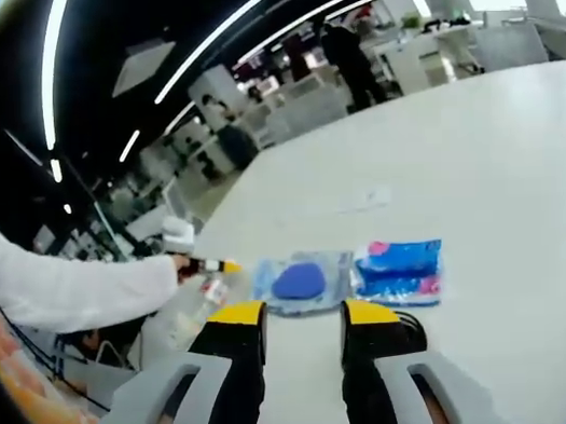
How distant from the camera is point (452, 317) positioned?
0.204 meters

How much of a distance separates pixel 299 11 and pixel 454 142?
5343 millimetres

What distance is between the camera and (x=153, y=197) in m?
4.486

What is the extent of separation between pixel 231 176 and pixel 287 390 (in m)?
4.251

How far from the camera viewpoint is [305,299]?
368 millimetres

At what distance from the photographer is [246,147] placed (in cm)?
374.9

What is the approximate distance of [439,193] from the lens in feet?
1.151

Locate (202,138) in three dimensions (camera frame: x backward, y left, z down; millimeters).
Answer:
(-4510, 1752, -1543)

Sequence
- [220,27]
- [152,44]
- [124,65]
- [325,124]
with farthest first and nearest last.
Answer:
[220,27], [152,44], [124,65], [325,124]

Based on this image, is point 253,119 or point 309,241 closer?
point 309,241

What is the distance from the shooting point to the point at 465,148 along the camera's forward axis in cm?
37.3

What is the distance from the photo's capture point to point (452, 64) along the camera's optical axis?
100.06 inches

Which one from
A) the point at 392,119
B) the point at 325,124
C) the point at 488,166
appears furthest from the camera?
the point at 325,124

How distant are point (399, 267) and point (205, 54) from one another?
524.4cm

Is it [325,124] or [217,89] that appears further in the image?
[217,89]

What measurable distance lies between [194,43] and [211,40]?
345 mm

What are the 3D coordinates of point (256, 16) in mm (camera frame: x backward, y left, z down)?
(-3620, 686, -4232)

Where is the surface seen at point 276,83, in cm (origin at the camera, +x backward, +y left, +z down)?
(-333.5, 13.4, -209.8)

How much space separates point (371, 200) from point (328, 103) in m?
0.763

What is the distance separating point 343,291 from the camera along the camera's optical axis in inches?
12.71

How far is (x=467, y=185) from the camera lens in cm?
31.6

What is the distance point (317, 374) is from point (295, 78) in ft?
9.268

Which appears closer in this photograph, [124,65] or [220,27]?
[124,65]
